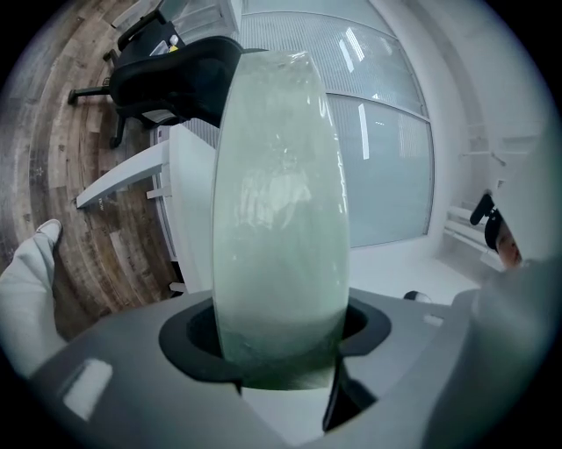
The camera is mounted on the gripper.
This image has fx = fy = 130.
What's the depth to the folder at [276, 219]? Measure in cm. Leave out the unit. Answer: 6.9
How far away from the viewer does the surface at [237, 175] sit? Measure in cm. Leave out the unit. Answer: 7.1
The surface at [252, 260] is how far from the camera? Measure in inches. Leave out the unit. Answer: 2.7
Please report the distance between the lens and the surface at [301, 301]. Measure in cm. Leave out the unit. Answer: 6.6
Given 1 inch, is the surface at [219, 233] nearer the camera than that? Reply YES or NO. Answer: NO
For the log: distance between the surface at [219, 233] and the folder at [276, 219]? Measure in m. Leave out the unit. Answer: 0.031
